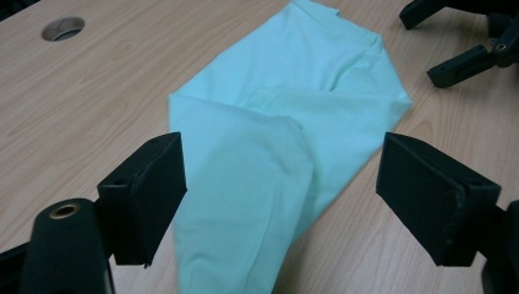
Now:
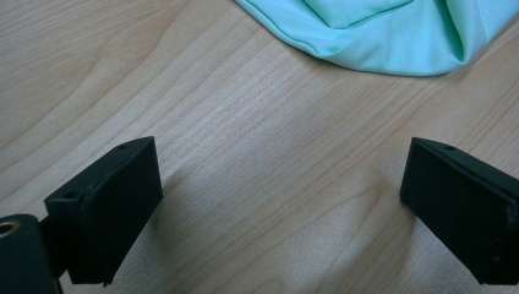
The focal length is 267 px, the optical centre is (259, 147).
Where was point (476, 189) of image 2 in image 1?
on the gripper
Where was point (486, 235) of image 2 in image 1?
on the gripper
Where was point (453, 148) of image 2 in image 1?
on the gripper
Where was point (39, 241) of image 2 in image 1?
on the gripper
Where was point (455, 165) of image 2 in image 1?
on the gripper
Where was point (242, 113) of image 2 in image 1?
out of view
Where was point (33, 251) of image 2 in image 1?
on the gripper
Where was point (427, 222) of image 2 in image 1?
on the gripper
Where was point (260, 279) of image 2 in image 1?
out of view
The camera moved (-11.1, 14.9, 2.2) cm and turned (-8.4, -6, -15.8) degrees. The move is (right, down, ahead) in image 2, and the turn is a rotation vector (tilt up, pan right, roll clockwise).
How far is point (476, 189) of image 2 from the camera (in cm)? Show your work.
Match in image 1: it moves with the camera, so can't triangulate
Depth by eye ≈ 6.2 cm
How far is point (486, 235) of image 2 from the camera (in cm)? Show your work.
Match in image 1: it moves with the camera, so can't triangulate
Depth by eye ≈ 6.0 cm
